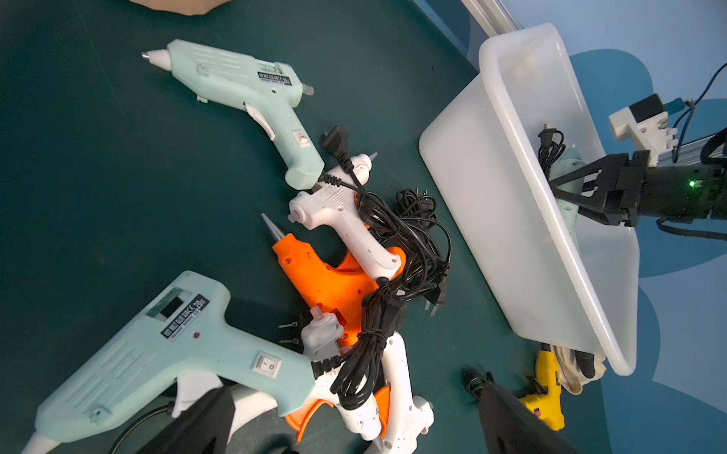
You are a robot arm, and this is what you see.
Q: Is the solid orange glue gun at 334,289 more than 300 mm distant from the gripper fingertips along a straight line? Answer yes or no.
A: No
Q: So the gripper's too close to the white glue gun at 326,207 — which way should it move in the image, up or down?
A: down
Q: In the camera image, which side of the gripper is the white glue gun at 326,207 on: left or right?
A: left
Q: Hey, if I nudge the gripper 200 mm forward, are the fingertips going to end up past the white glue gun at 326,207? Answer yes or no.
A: Yes
